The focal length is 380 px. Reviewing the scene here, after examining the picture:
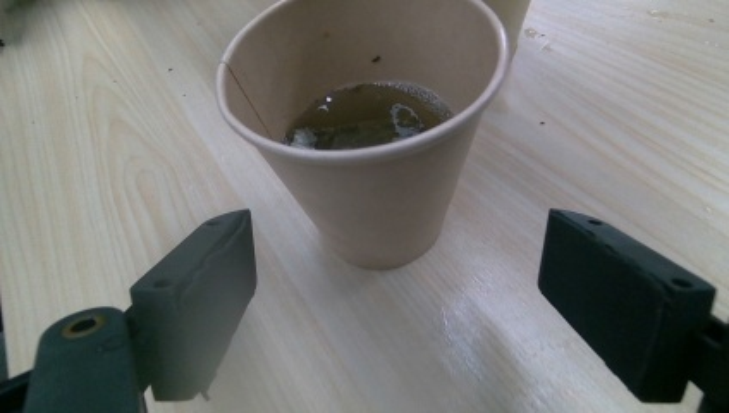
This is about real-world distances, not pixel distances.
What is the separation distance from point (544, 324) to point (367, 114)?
9.8 centimetres

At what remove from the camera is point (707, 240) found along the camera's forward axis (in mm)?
141

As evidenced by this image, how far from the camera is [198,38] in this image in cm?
25.8

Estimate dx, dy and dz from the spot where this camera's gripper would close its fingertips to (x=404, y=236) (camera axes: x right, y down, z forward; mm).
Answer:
(5, 3, 9)

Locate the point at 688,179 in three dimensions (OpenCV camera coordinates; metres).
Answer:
(0.136, -0.011, 0.156)

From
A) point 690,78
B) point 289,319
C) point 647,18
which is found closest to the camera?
point 289,319

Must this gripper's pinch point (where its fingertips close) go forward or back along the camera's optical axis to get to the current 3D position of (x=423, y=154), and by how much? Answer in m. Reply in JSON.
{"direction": "back", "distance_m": 0.031}

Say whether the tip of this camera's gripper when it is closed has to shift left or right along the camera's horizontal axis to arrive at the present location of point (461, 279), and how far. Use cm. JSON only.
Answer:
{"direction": "right", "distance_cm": 2.9}

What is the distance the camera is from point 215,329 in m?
0.07

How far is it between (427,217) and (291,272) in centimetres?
6.7

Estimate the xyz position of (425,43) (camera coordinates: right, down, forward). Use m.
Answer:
(0.020, -0.053, 0.122)

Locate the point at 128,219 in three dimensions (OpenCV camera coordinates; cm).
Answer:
(-11.4, 0.7, 18.0)

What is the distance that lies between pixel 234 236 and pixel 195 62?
0.20 meters

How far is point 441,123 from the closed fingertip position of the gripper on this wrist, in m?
0.04

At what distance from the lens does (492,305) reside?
0.14 metres

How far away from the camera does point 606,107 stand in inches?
7.14

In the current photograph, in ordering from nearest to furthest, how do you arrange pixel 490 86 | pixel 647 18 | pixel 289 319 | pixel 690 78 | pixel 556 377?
pixel 490 86
pixel 556 377
pixel 289 319
pixel 690 78
pixel 647 18

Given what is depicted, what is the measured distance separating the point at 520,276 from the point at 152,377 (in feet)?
0.41

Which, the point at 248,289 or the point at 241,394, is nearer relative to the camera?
the point at 248,289

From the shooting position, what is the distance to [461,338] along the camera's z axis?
0.13 m

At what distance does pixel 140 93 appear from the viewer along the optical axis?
0.762 feet

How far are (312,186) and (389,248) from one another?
4.7 centimetres

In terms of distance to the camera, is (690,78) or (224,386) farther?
(690,78)

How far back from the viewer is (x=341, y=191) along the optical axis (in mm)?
91

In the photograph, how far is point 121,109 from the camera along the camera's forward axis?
0.23m

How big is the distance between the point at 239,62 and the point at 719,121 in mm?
207
